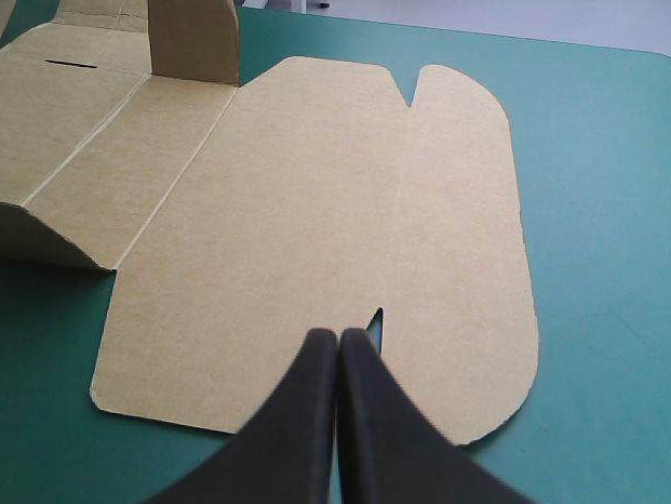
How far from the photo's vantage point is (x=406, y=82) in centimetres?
58.0

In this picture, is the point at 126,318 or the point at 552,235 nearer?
the point at 126,318

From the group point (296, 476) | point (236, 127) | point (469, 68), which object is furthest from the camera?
point (469, 68)

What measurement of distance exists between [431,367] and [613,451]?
102mm

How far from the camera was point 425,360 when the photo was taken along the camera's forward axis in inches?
12.82

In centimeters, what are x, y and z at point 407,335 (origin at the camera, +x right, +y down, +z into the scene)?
(4.5, 5.2, 33.8)

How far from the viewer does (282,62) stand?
0.594m

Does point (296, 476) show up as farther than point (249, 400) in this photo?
No

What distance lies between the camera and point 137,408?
29.0 centimetres

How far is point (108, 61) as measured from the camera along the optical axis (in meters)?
0.559

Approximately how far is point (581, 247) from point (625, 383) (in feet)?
0.388

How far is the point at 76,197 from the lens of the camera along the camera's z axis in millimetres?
405

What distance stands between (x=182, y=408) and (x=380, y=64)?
455 mm

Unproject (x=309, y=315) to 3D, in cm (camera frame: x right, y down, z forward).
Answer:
(-1.7, 4.0, 34.2)

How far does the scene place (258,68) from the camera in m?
0.577

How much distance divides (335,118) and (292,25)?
0.224 m

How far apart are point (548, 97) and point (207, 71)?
36.2 cm

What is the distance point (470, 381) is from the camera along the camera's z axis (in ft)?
1.040

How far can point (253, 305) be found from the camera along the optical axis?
1.133 ft

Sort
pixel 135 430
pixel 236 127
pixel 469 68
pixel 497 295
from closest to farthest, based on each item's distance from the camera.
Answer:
1. pixel 135 430
2. pixel 497 295
3. pixel 236 127
4. pixel 469 68

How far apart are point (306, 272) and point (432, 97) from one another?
11.35 inches

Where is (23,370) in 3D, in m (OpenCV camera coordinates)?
(-0.174, 0.066, 0.302)
